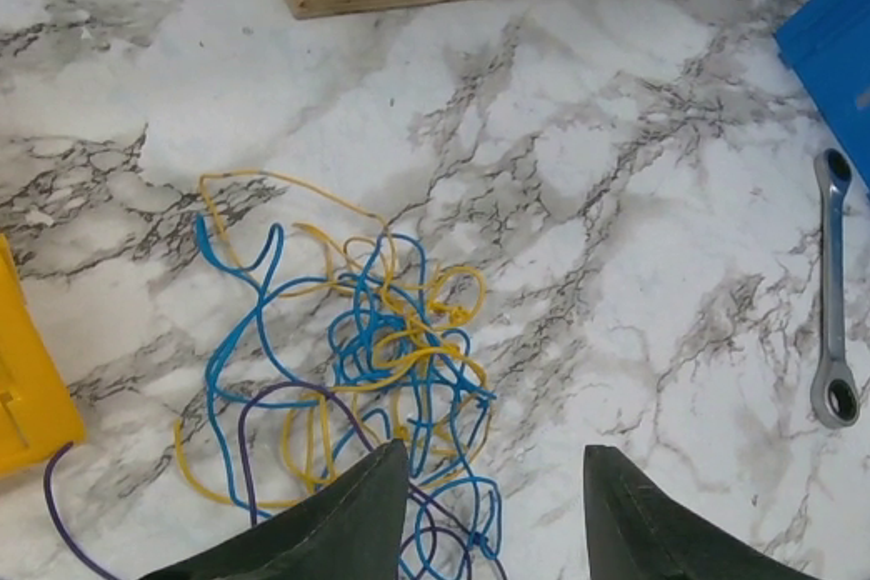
Input: Judged from the camera's view, is the sentence 'the wrench at pixel 835,402 is not on the gripper's right' true or false?
Output: false
Input: Would panning the wrist camera slightly right bring the yellow bin at pixel 35,419 nearer the image centre?
Output: no
